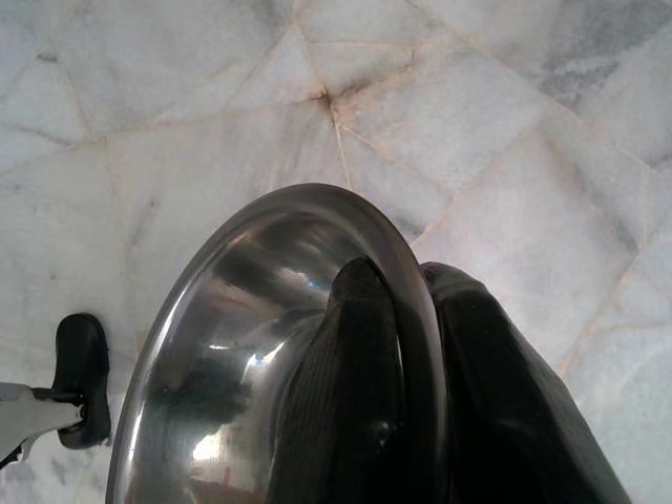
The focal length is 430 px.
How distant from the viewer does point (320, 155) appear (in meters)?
0.683

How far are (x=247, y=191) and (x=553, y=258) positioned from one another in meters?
0.503

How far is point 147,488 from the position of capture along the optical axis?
0.145m

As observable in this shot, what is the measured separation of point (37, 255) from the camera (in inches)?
26.88

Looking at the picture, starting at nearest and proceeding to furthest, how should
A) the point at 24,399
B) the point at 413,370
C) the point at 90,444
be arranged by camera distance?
1. the point at 413,370
2. the point at 24,399
3. the point at 90,444

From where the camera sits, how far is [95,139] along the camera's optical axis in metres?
0.696

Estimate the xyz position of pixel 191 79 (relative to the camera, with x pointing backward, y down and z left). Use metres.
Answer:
(-0.699, -0.276, 0.237)

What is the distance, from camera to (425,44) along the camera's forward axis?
698mm

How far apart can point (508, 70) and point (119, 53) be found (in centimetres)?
65.1

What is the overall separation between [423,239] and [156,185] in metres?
0.440

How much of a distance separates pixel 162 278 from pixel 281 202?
0.611 metres

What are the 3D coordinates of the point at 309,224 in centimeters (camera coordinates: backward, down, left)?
(-12.3, -0.6, 0.7)

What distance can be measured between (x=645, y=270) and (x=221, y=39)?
0.789 m

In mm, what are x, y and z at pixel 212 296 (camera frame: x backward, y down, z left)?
(-160, 19, 46)

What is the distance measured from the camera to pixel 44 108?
27.67 inches

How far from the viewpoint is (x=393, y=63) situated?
2.281 feet

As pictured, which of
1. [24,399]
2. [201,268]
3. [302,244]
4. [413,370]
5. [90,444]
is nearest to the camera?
[413,370]

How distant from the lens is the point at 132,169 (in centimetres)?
69.0

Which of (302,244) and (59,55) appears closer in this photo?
(302,244)

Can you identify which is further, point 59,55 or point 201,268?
point 59,55

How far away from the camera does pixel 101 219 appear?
0.685m

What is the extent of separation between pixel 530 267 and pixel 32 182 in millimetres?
823

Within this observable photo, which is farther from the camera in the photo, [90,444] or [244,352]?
[90,444]
